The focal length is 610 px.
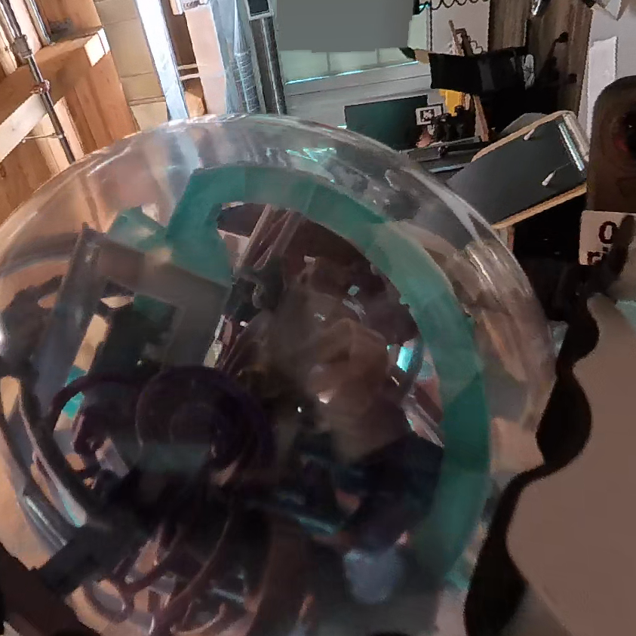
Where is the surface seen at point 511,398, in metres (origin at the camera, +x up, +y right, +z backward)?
(-0.016, 0.036, -0.127)

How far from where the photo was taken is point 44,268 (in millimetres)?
127

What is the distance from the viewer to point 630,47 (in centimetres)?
147.4

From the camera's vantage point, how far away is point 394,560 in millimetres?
118

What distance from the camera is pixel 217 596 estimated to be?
4.51 inches

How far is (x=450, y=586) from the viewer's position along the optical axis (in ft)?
0.391

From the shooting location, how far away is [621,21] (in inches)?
60.30

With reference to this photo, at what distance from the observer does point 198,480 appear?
0.381ft

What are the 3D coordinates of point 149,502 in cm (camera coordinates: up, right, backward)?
(-3.6, -3.4, -11.5)

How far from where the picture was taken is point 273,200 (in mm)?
129

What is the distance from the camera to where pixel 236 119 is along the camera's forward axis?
141 mm
